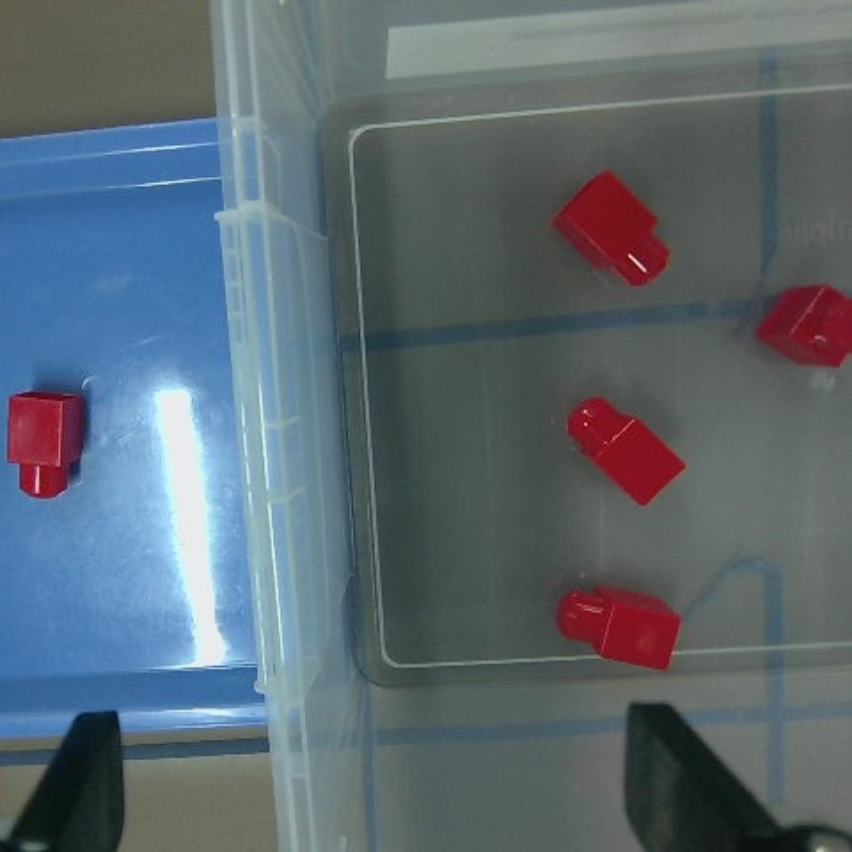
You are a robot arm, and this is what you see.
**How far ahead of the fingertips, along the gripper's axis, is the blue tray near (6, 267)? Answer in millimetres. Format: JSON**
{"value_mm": 327}

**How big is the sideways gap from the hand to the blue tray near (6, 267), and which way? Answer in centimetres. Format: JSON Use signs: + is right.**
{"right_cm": -18.5}

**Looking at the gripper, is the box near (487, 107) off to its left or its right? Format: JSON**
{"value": "right"}

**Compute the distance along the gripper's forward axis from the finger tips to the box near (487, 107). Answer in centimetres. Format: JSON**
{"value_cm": 30.0}

